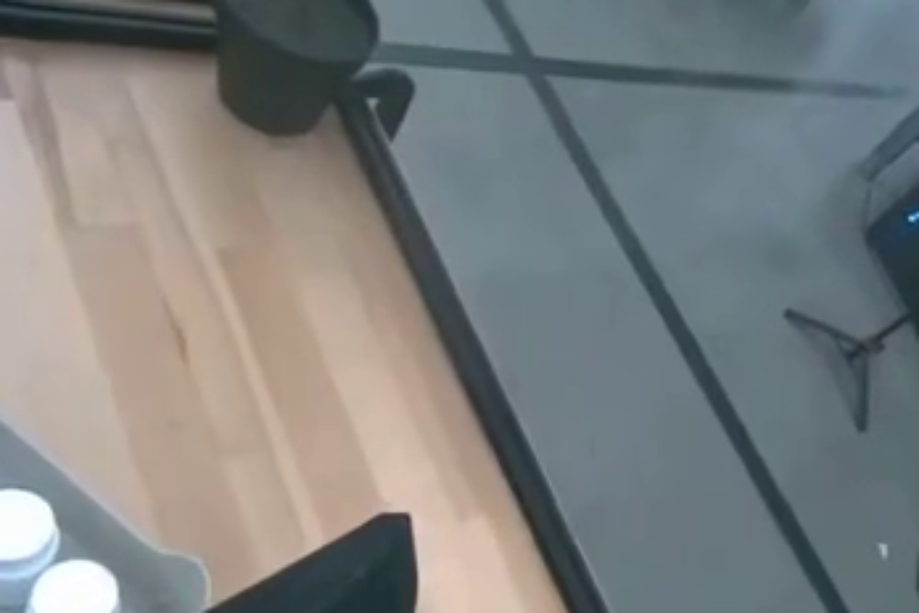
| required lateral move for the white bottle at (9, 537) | left |
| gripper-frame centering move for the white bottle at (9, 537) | 28 cm left, 13 cm down |
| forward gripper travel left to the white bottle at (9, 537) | 26 cm |
